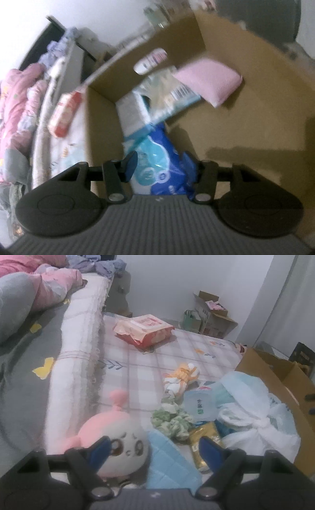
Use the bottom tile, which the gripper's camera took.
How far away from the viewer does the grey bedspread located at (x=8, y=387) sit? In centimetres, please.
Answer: 23.4 centimetres
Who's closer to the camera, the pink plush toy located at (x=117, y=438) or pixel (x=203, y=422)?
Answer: The pink plush toy located at (x=117, y=438)
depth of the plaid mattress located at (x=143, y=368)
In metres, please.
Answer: 0.447 metres
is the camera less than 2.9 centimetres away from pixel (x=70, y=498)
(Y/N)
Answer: N
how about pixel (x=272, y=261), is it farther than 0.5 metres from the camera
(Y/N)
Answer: Y
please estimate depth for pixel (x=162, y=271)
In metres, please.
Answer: 1.694 metres
